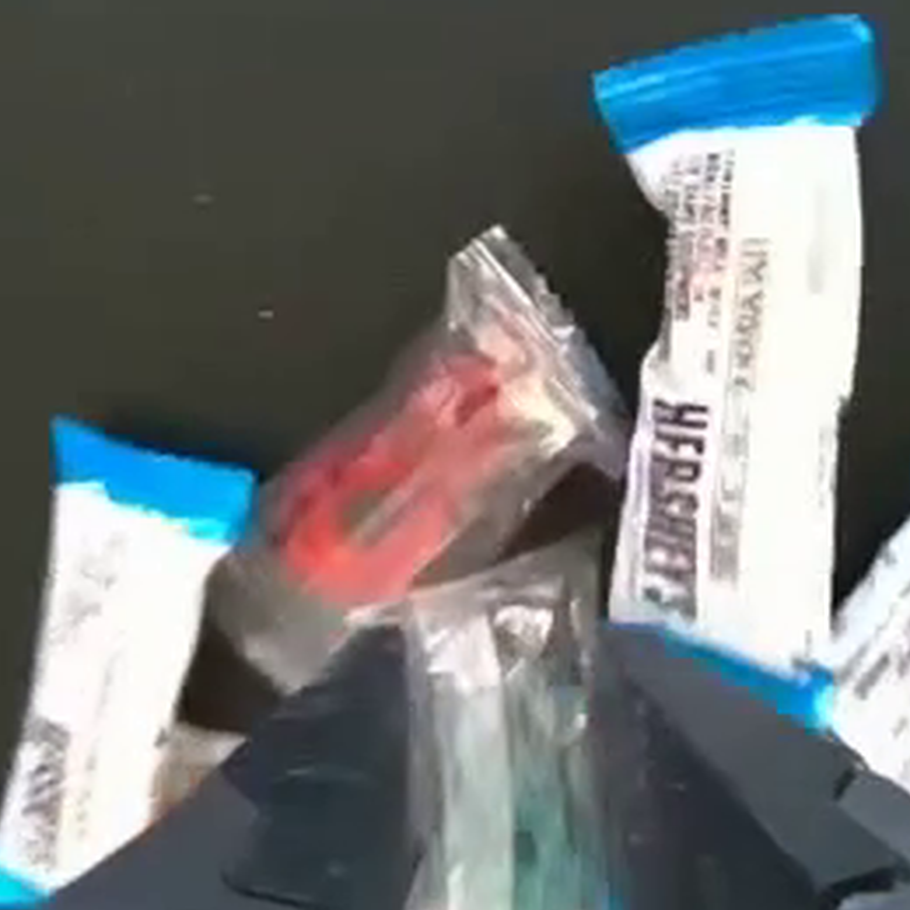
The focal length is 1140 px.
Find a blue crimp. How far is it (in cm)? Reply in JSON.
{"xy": [785, 75], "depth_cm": 12.2}
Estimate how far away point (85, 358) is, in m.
0.19
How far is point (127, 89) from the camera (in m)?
0.17
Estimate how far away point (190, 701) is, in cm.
18.8
